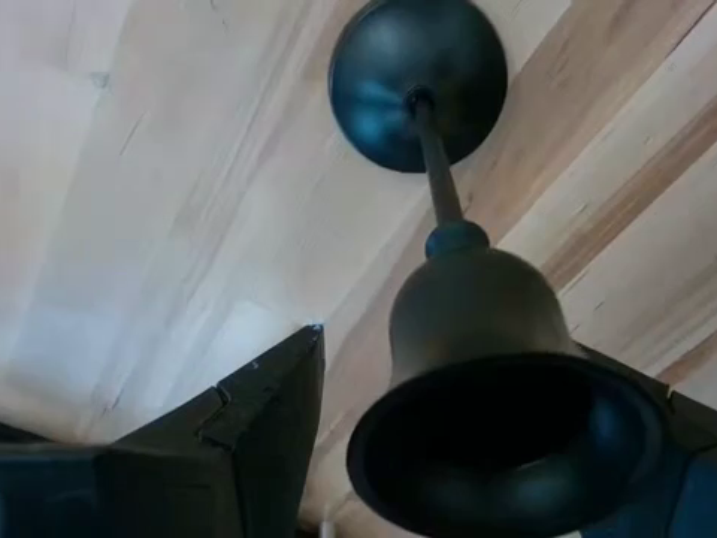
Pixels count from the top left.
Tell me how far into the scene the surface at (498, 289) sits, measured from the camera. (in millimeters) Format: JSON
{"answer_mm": 58}

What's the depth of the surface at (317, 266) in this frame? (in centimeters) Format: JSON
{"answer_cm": 23.9}

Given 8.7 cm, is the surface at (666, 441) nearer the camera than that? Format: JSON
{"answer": true}

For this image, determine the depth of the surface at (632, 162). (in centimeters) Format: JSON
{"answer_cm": 20.3}

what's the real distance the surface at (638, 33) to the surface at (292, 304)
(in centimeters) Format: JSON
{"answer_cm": 19.1}

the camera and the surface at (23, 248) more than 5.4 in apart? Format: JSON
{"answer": true}

